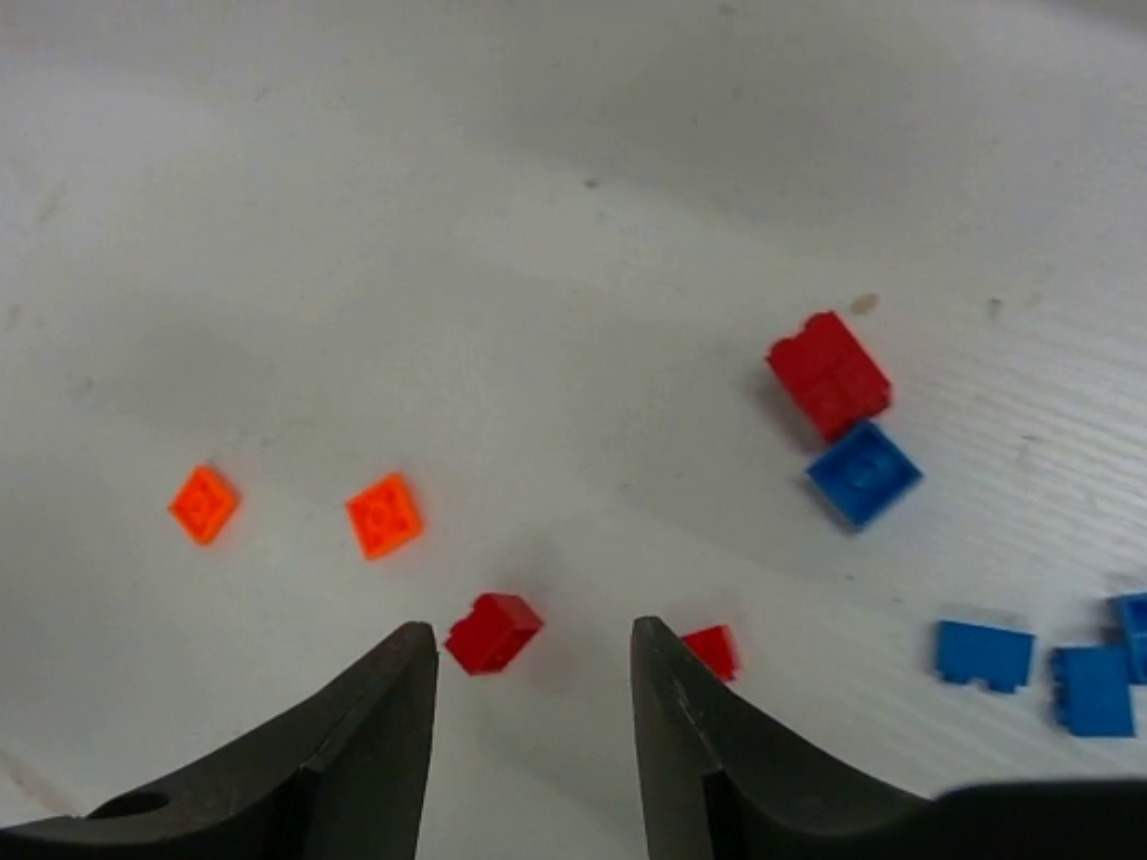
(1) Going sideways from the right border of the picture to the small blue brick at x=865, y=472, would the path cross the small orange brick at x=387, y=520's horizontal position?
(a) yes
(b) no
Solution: b
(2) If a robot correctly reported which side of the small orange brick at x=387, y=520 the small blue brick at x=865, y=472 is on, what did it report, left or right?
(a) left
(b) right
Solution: b
